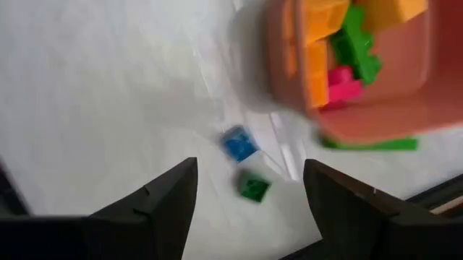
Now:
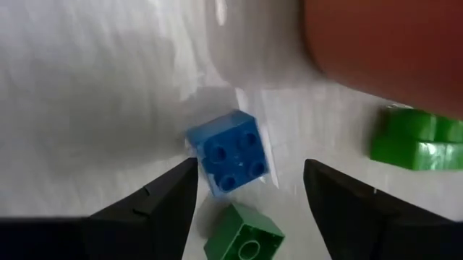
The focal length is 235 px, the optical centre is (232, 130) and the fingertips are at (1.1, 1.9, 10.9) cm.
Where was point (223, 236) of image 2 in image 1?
[243, 183]
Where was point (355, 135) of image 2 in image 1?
[312, 135]
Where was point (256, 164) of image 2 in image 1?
[251, 148]
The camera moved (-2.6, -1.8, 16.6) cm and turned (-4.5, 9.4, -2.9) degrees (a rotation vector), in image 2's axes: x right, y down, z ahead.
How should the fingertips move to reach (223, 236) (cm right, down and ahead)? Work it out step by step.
Match in image 1: (243, 183)
Lens distortion: small
Without the rotation = (243, 183) rotated by (4.5, -9.4, 2.9) degrees = (202, 164)
Parallax in y = 164 − 236 = -72 px
Pixels from centre = 164 − 130 = 34 px
Depth = (focal length × move down − pixels from centre × move ahead) / parallax = (235 × (-1.8) − 34 × 16.6) / (-72) = (-423 − 564.4) / (-72) = -987.4 / (-72) = 13.7 cm
Right of the camera = (x − centre x) × depth / focal length = (223 − 232) × 13.7 / 235 = -0.5 cm
Down from the camera = (y − centre y) × depth / focal length = (236 − 130) × 13.7 / 235 = 6.2 cm
From the fingertips = (right, down, depth) − fingertips = (-0.5, 6.2, 13.7) − (1.1, 1.9, 10.9) = (-1.6, 4.3, 2.8) cm
If I closed now, would that point be between the fingertips? no
